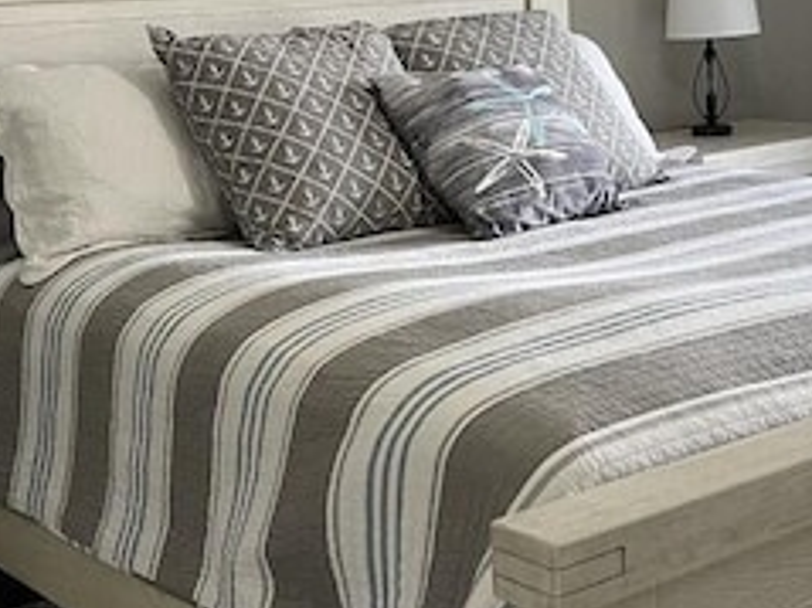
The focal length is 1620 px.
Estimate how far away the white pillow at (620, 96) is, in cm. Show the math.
Edges: (586, 37), (654, 157)
Real size ≈ 31.6 cm
Apparent size = √((654 - 586)² + (157 - 37)²) = 138 px
Distance from the camera = focal length · real size / apparent size = 1620 · 31.6 / 138 = 371.0 cm
